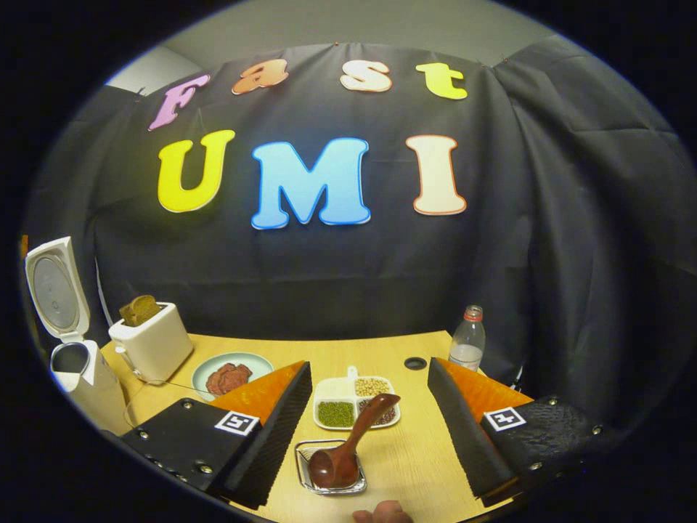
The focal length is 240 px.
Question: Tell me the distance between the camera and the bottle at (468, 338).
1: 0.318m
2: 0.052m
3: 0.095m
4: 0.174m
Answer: 1

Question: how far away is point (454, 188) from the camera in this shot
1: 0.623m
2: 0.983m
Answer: 1

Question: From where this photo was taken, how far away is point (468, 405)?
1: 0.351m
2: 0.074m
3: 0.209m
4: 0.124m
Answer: 2

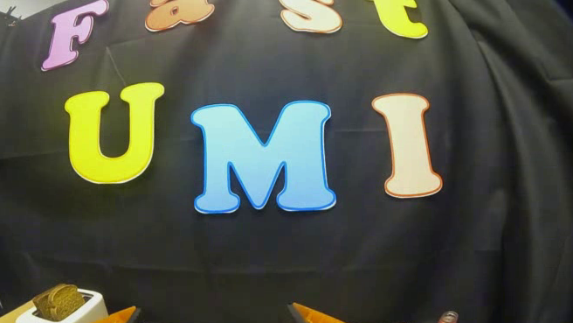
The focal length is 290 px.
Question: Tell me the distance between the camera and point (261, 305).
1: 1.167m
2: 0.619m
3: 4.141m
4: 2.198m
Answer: 2

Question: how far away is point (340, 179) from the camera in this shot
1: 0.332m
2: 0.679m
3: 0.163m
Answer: 2

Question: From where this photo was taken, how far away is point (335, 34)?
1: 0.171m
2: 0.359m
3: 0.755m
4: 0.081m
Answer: 3

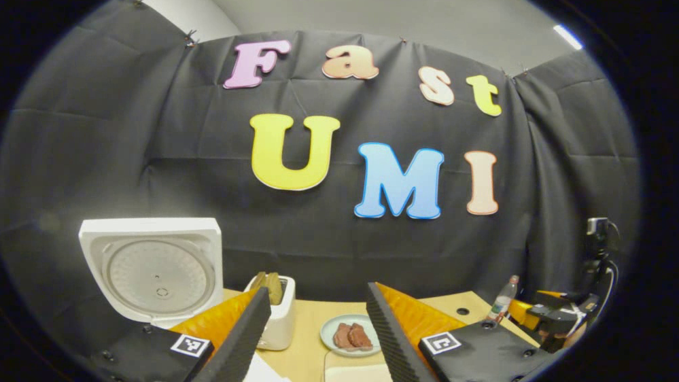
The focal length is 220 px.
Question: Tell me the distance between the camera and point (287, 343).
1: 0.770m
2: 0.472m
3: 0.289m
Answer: 2

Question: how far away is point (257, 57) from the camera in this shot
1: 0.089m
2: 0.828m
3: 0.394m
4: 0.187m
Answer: 2

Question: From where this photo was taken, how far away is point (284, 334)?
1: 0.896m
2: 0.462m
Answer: 2

